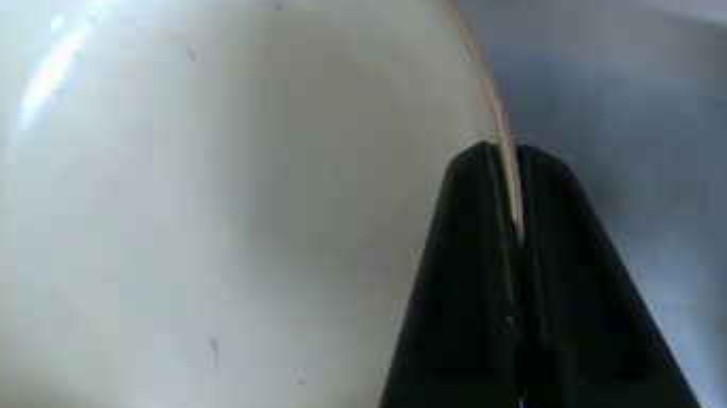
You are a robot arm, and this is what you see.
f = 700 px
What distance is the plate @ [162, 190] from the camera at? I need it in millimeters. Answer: About 188 mm.
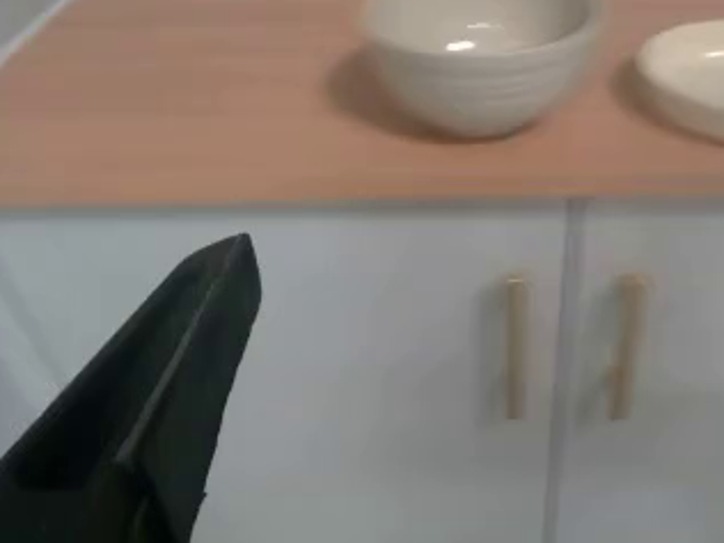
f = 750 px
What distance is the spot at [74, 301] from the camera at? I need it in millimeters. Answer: About 523 mm.
